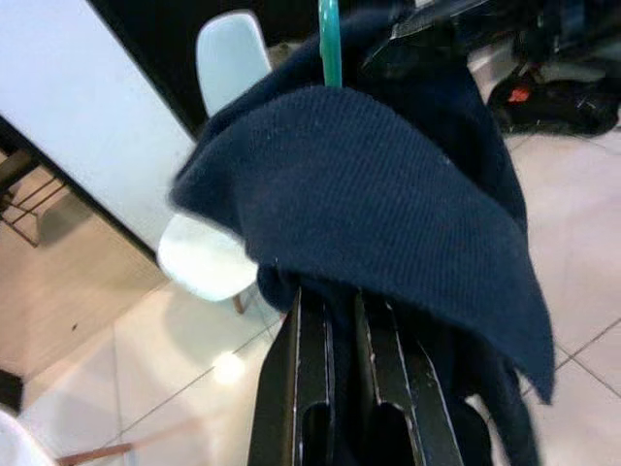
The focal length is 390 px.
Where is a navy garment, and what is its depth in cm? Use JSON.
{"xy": [378, 186], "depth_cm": 8.0}
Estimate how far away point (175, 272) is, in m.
0.909
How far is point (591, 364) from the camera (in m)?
0.819
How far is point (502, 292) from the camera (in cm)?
8.0
